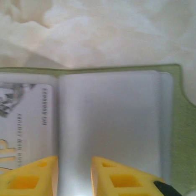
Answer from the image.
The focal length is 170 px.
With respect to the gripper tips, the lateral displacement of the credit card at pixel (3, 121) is 2 in left.
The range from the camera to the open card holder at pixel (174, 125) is 4 in.
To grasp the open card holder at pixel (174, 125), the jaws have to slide right.
